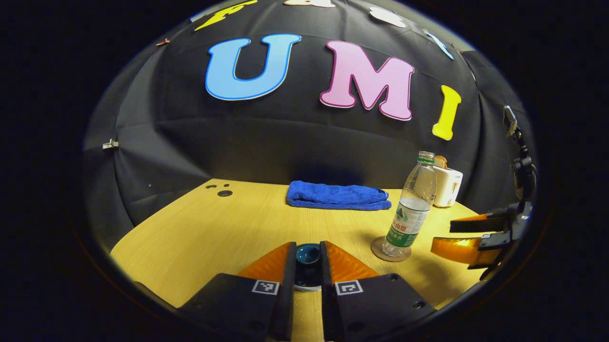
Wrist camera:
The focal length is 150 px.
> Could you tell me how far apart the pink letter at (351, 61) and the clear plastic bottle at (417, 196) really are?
48.2 centimeters.
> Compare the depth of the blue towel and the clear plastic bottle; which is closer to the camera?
The clear plastic bottle.
